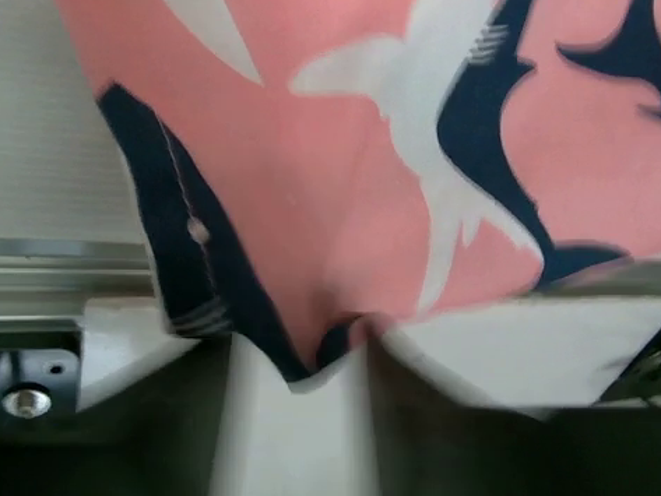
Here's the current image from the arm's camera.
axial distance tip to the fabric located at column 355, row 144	0.078m
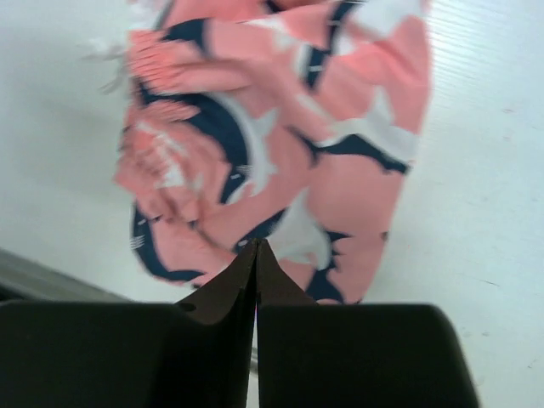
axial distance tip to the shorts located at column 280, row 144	0.135m
